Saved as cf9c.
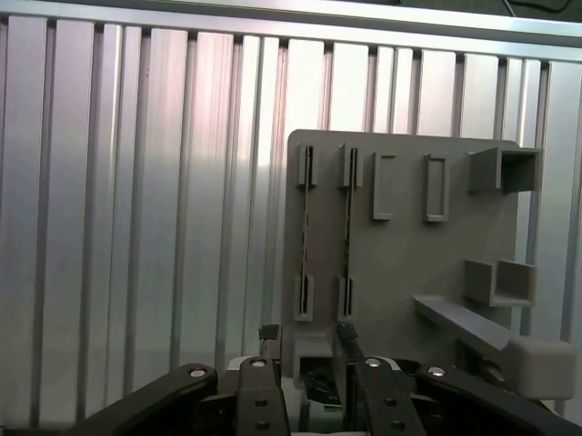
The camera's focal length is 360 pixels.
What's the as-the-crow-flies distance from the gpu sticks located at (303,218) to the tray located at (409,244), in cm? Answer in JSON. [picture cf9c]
{"answer_cm": 9.6}
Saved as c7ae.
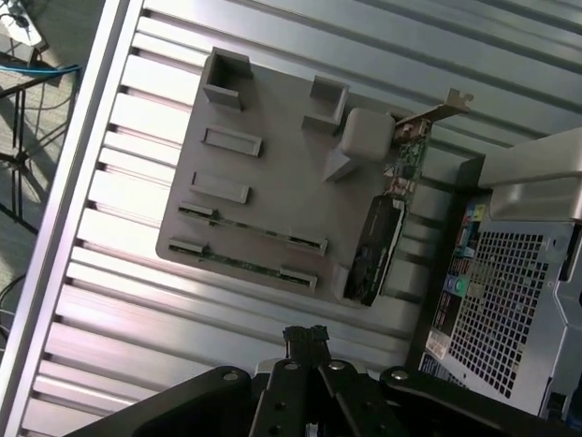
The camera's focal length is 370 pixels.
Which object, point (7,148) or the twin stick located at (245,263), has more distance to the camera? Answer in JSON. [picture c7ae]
{"answer": "point (7,148)"}
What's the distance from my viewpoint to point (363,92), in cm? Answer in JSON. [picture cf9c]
{"answer_cm": 31.8}
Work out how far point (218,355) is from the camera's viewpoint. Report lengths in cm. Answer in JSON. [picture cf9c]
{"answer_cm": 31.7}
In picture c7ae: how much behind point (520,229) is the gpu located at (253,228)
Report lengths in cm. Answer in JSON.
{"answer_cm": 8.4}
